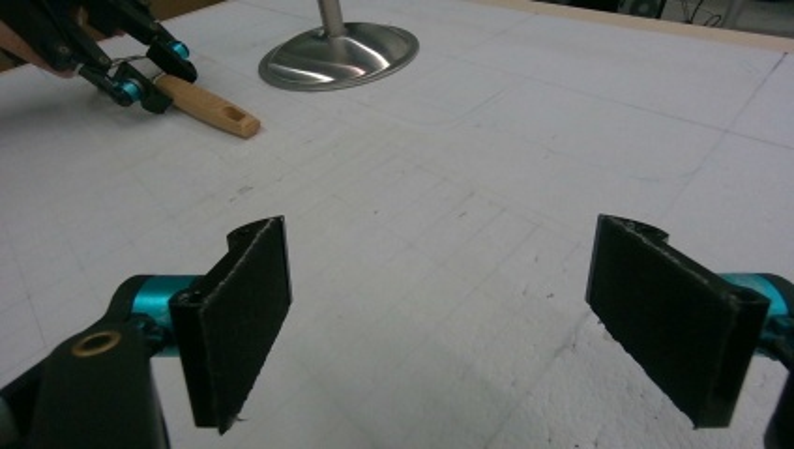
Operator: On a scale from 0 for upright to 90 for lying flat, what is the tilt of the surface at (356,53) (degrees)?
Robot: 77
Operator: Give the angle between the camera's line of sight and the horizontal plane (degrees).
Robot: 43
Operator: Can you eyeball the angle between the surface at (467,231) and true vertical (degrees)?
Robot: 90
